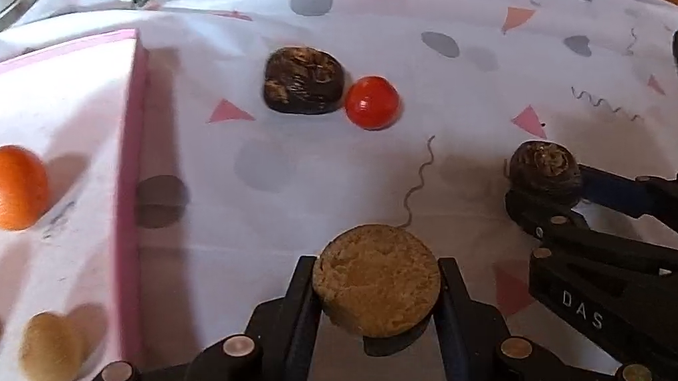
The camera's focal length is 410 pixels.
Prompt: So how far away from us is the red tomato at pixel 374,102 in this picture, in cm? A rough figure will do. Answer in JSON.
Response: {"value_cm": 21}

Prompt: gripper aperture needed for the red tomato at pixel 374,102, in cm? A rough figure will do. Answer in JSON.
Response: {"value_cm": 3}

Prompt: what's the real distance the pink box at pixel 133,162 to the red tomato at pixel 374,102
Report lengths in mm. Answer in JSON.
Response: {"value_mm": 123}

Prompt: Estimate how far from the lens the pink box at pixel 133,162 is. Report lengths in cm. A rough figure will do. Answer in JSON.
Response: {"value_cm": 16}

